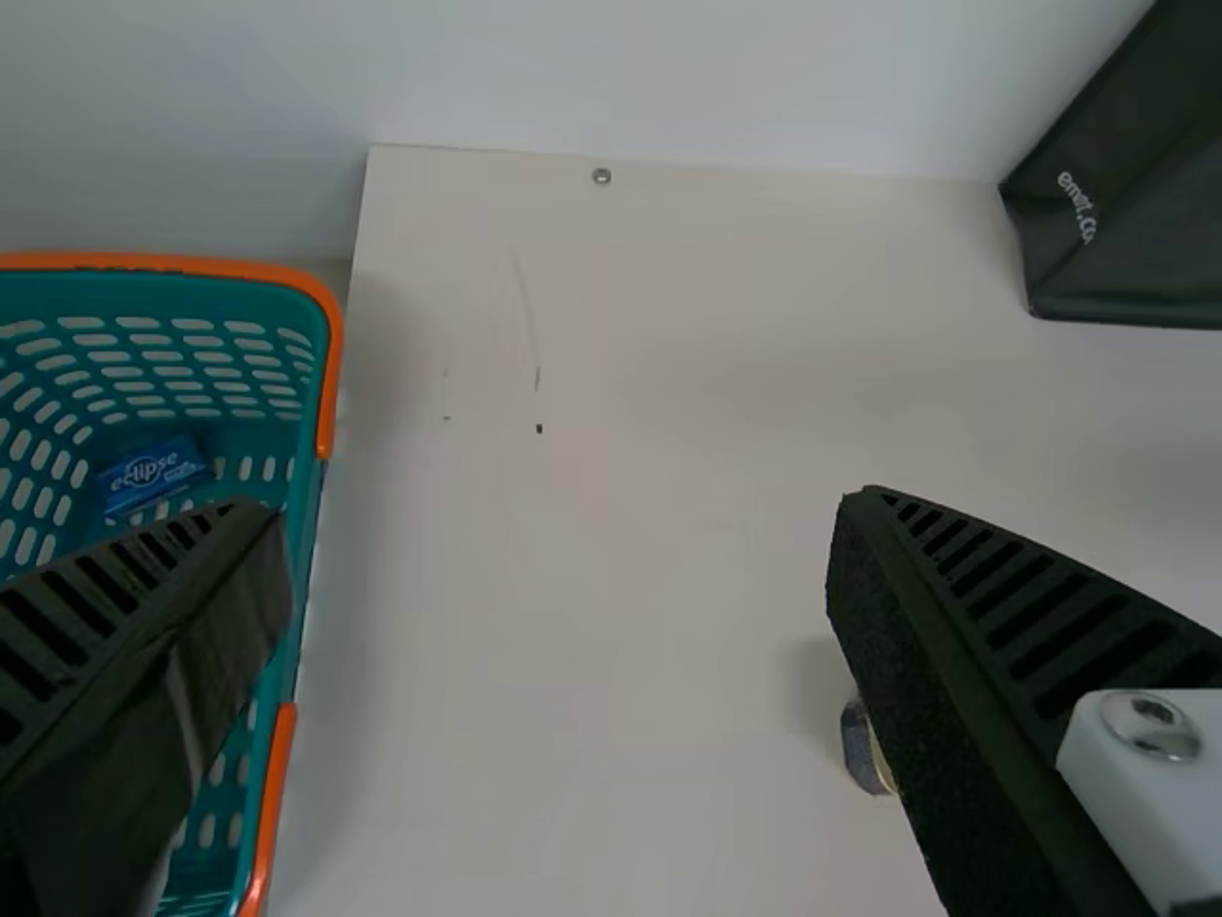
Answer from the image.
Hey, how wide's the blue packet near (x=163, y=469)? Answer in mm. 40
Checking: how far is the blue packet near (x=163, y=469) from my camera right now? Answer in mm. 557
Looking at this picture, how long is the blue packet near (x=163, y=469)? Answer in mm. 75
Quick check: how far is the blue packet near (x=163, y=469) from the basket near (x=128, y=352)? Answer in mm. 100
